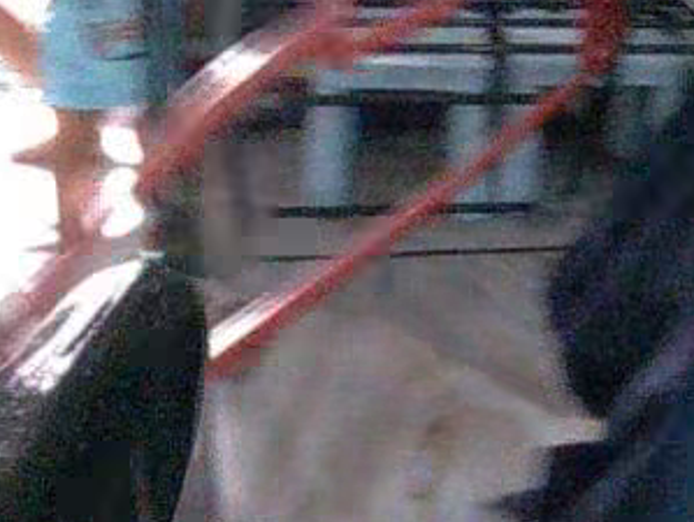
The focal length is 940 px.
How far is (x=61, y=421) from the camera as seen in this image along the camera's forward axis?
0.07 m

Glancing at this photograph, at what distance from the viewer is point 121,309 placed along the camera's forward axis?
0.09 metres

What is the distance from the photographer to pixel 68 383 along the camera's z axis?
0.248 ft

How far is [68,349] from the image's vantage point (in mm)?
80

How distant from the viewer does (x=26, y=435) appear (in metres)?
0.07

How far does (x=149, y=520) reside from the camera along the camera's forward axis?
0.09m
